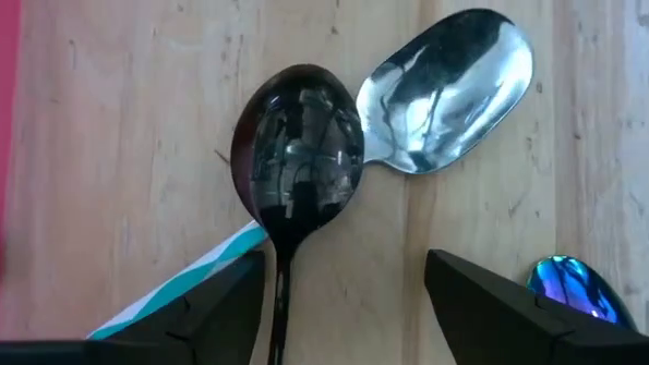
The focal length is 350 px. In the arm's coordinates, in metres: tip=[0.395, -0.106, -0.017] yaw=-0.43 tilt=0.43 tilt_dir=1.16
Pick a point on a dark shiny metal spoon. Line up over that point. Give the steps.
Dark shiny metal spoon: pixel (293, 163)
Spot straight below the gripper: (343, 261)
Offset right in the picture ≈ -0.013 m
Offset up in the picture ≈ 0.025 m
Picture right, in the arm's axes = (cos(yaw), sin(yaw)) = (cos(-0.43), sin(-0.43)) = (0.909, -0.417)
Picture up, in the arm's axes = (-sin(yaw), cos(yaw)) = (0.417, 0.909)
Move = offset right × picture right + offset up × picture up = -0.013 × (0.909, -0.417) + 0.025 × (0.417, 0.909) = (-0.001, 0.028) m
Target = tip + move = (0.395, -0.106) + (-0.001, 0.028) = (0.394, -0.078) m
Distance to move = √((-0.001)² + 0.028²) = 0.028 m
Lined up to begin with (within 0.02 m)? 0.028 ≥ 0.02, so no
